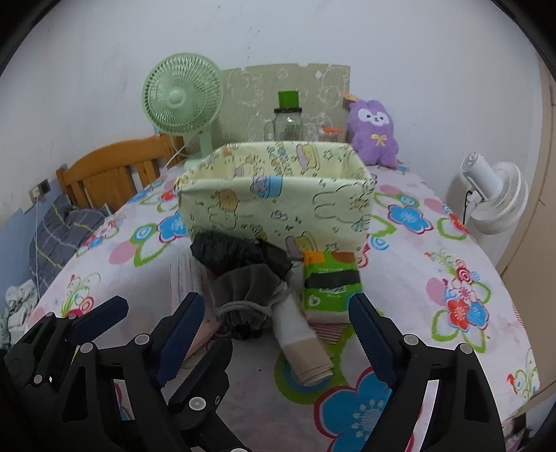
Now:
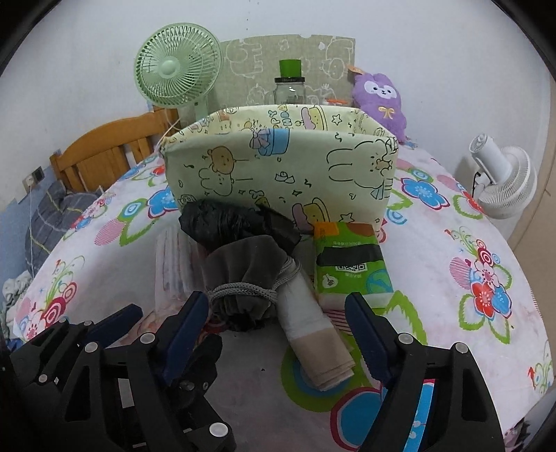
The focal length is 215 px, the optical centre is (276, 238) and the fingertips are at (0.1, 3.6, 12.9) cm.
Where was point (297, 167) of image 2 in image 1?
[289, 207]
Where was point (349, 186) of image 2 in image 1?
[332, 222]
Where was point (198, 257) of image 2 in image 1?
[207, 280]
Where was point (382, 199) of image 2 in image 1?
[361, 231]
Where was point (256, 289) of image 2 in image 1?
[255, 306]
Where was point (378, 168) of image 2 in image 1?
[357, 206]
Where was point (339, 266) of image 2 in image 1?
[323, 288]
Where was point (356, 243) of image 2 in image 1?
[338, 269]
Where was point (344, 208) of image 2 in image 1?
[329, 240]
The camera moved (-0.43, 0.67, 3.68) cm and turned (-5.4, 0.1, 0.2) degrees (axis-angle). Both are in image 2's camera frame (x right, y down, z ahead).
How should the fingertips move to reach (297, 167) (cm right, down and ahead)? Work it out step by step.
Same point in image 1: (289, 207)
Lens distortion: too large to triangulate
Depth ≈ 15.2 cm
Right of the camera ≈ 1.6 cm
Down from the camera ≈ -5.2 cm
From the fingertips = (right, down, depth) − fingertips = (1.6, -5.2, 15.2) − (0.1, 3.6, 12.9) = (1.5, -8.8, 2.3) cm
If I closed now, would that point be between the fingertips? no
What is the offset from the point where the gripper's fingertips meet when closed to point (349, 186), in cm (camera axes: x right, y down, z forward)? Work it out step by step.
Same point in image 1: (332, 222)
Lens distortion: too large to triangulate
Depth ≈ 15.6 cm
Right of the camera ≈ 5.6 cm
Down from the camera ≈ -4.0 cm
From the fingertips = (right, down, depth) − fingertips = (5.6, -4.0, 15.6) − (0.1, 3.6, 12.9) = (5.5, -7.6, 2.7) cm
If I closed now, would that point be between the fingertips? no
